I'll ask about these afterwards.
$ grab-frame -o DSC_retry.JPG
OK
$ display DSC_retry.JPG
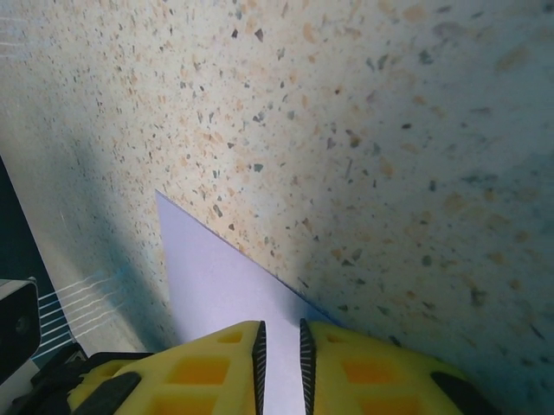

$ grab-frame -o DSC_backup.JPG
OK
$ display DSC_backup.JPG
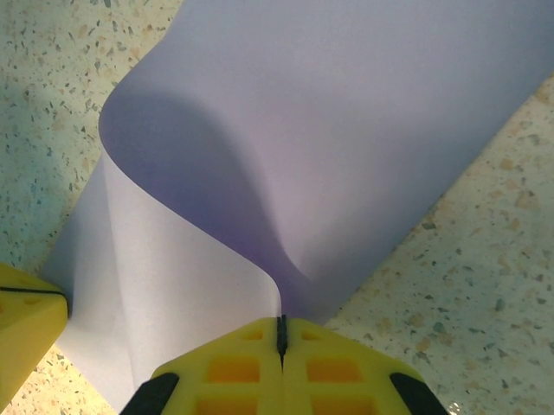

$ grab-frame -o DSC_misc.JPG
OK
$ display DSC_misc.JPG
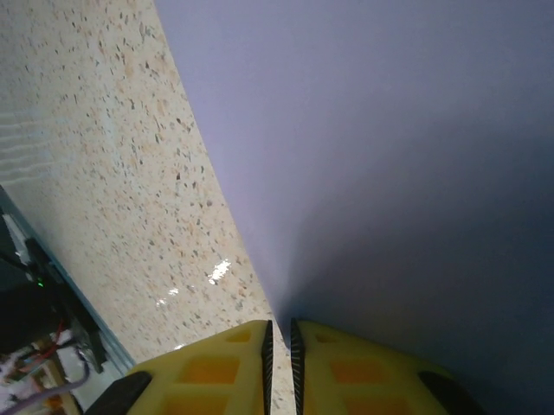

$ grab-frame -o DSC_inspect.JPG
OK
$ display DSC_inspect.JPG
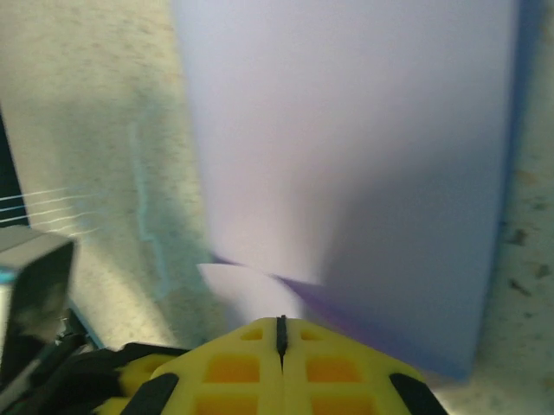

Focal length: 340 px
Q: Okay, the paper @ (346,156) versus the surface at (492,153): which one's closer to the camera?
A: Going with the surface at (492,153).
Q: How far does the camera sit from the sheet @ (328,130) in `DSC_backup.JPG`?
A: Estimated at 9.5 cm.
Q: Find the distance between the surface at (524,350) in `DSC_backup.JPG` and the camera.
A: Roughly 8.5 cm.
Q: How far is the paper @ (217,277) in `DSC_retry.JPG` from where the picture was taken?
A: It's about 12.6 cm away.
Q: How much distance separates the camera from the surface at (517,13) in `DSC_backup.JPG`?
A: The camera is 7.9 cm from the surface at (517,13) in `DSC_backup.JPG`.
